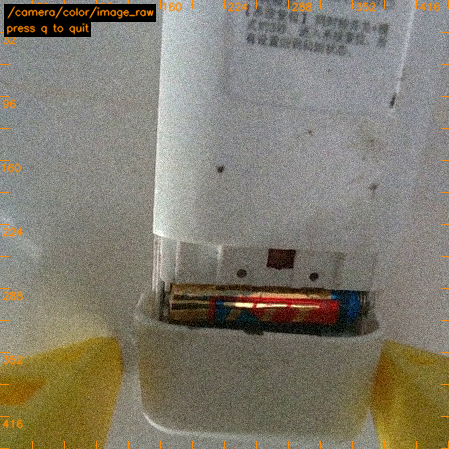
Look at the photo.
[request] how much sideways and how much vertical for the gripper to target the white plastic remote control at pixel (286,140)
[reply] 1 cm right, then 6 cm up
